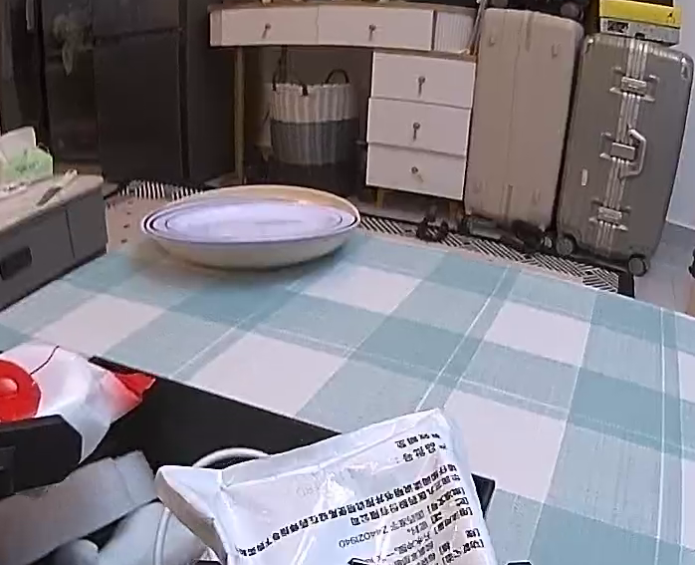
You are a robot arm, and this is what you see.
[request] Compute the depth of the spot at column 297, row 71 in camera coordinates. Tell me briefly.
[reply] Roughly 7.9 ft.
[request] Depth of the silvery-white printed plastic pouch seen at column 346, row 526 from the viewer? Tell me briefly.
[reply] Around 0.4 ft.
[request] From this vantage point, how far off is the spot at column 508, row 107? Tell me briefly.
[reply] Looks like 5.9 ft.
